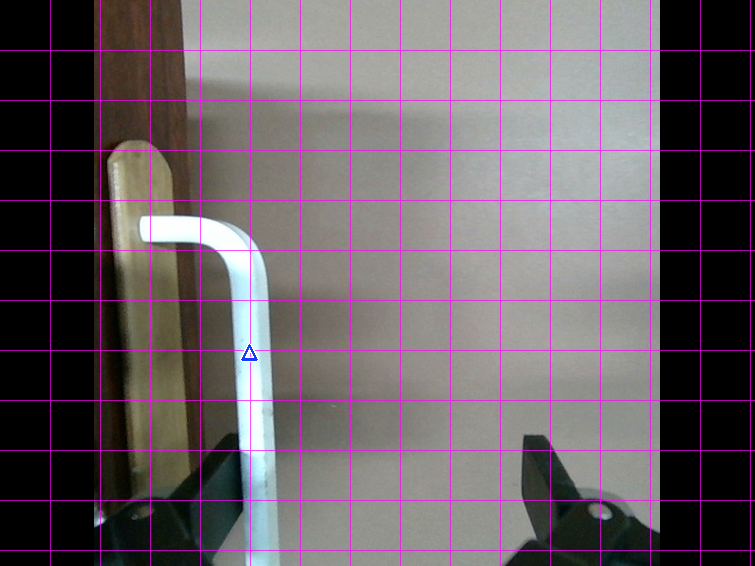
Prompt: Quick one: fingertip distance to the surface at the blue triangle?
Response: approx 2.6 inches

